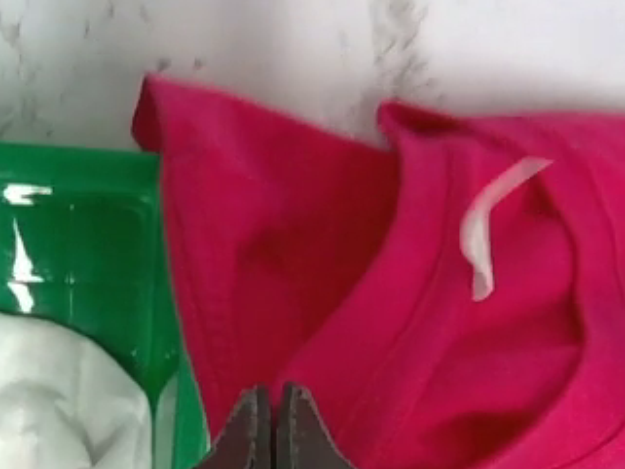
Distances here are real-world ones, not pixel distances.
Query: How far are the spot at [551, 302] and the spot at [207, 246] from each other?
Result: roughly 150 mm
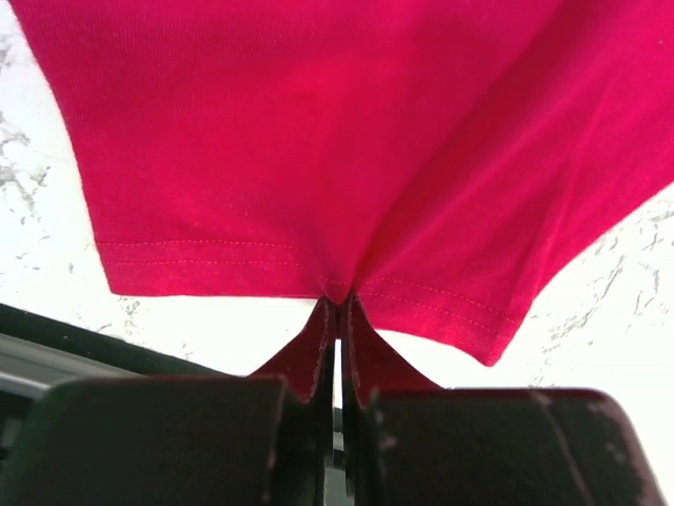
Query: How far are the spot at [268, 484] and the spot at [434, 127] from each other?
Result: roughly 112 mm
